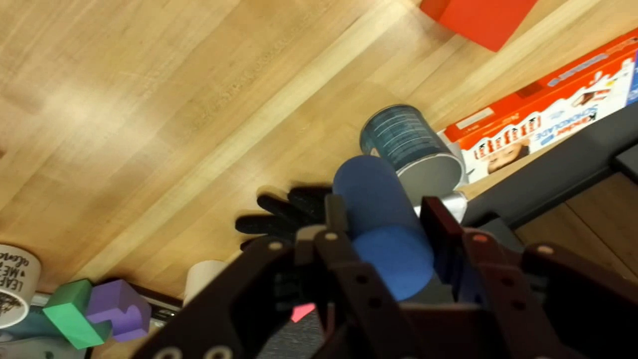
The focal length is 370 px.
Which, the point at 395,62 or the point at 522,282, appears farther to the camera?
the point at 395,62

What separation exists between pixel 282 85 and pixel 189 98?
84 mm

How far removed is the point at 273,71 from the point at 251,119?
5.4 cm

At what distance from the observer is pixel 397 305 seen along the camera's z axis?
86 mm

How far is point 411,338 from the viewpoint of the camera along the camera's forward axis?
0.240ft

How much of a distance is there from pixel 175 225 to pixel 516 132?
1.328 ft

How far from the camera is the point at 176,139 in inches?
13.82

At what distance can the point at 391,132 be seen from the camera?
35.2 cm

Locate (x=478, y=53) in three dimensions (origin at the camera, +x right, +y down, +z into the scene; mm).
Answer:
(156, -124, 359)

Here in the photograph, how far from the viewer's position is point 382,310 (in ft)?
0.274

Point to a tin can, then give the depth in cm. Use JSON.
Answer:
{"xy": [403, 137], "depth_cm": 34.2}

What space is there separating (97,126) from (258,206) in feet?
0.607

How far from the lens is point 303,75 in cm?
33.4

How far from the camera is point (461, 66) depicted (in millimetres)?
365

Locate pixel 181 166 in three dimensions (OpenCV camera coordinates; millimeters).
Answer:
(-142, -13, 374)

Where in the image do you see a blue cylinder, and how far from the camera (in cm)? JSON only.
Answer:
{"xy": [394, 262], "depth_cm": 13.7}

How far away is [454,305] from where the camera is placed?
0.098 m

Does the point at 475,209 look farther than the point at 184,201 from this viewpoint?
Yes

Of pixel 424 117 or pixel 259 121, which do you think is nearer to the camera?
pixel 259 121
